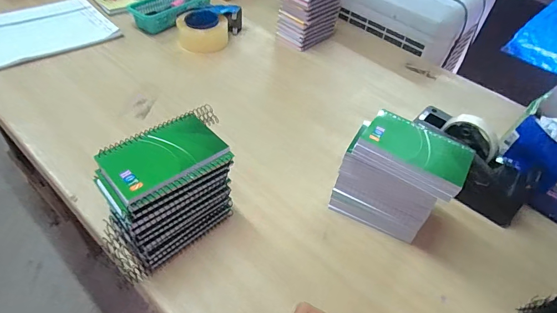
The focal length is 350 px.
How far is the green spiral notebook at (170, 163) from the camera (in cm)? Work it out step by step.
Opposite edges: (109, 182), (212, 130)
Real size ≈ 13.3 cm
Size in pixels = √((212 - 109)² + (182 - 130)²) = 115 px
Depth = focal length · real size / size in pixels = 350 · 13.3 / 115 = 40.5 cm
